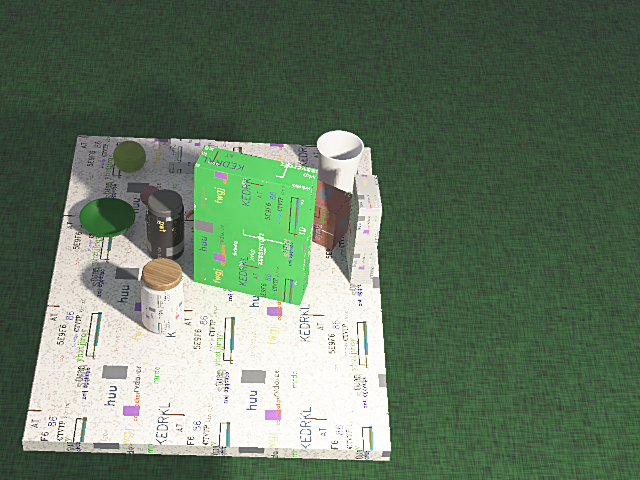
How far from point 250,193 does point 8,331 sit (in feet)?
4.61

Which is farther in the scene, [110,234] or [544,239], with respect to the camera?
[544,239]

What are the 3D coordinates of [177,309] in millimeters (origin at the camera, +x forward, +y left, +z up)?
(2260, 245, -119)

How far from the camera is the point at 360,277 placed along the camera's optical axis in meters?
2.40

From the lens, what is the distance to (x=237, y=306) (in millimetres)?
2351

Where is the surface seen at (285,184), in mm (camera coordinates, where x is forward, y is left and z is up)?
(2176, 57, 92)

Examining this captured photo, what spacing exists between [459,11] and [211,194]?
2.56 meters

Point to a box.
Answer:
[363,229]

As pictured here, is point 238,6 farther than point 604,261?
Yes

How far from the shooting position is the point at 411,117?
4.14 m

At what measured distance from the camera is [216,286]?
7.807 ft

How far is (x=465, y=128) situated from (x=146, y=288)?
2086mm

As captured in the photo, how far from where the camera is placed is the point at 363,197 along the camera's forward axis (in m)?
2.30

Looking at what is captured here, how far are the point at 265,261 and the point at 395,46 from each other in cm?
224.4

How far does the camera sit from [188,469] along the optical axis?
10.234ft

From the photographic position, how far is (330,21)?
176.89 inches

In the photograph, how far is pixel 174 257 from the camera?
2.41 meters

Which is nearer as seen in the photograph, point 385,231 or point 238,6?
point 385,231
